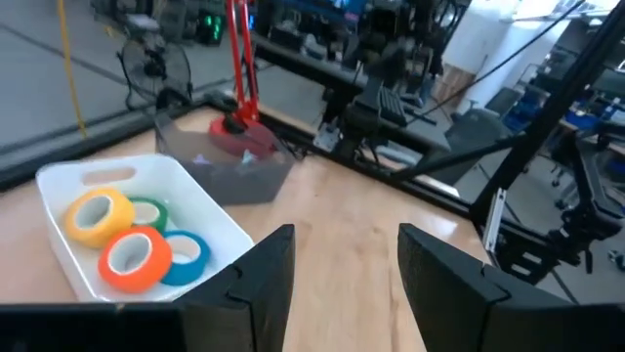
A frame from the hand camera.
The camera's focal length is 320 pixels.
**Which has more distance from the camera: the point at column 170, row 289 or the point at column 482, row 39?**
The point at column 482, row 39 is further away.

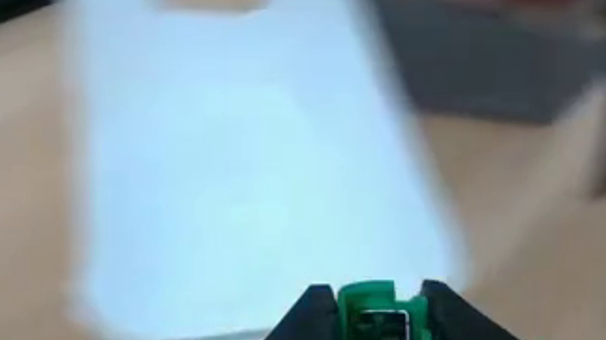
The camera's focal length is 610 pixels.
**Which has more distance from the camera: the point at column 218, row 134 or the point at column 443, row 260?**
The point at column 218, row 134 is further away.

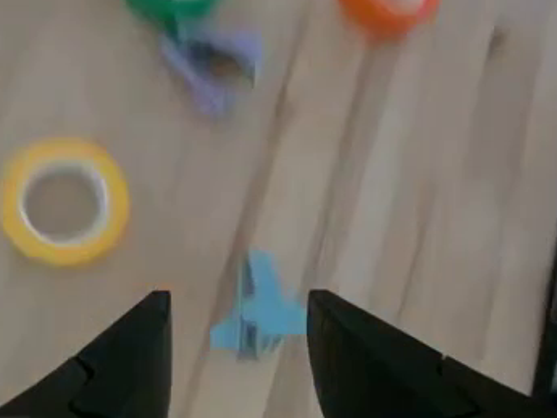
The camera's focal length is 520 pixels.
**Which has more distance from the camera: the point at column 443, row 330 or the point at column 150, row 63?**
The point at column 443, row 330 is further away.

